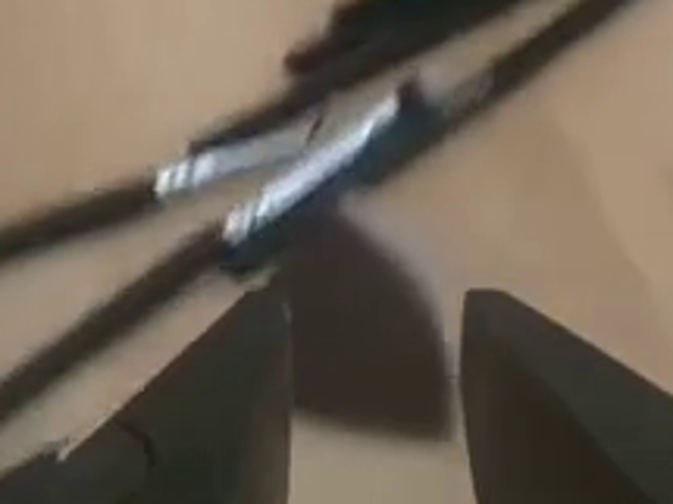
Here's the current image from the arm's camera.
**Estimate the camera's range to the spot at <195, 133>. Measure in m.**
roughly 0.199 m

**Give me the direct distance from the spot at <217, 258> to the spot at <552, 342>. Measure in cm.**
roughly 10.1 cm

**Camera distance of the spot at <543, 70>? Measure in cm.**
roughly 19.8 cm

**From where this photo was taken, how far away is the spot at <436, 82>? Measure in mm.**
roughly 199 mm

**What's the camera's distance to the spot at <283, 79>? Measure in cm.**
roughly 20.2 cm

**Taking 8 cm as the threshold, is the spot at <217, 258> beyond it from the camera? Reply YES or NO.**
YES

